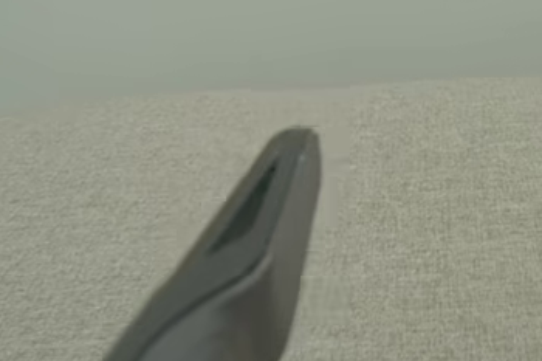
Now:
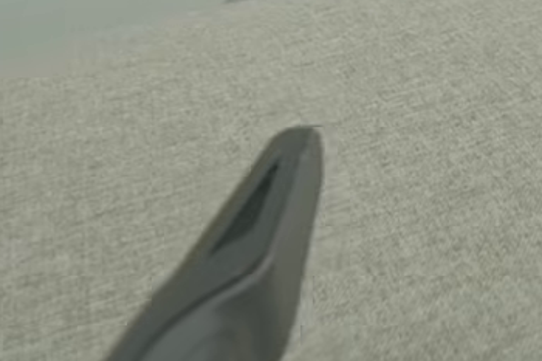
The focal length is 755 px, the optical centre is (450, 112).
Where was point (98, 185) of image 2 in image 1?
out of view
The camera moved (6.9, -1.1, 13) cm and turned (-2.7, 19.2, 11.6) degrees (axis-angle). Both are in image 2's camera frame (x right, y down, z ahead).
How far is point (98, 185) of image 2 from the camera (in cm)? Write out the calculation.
In image 1: out of view, so can't triangulate
Depth by eye ≈ 18.4 cm
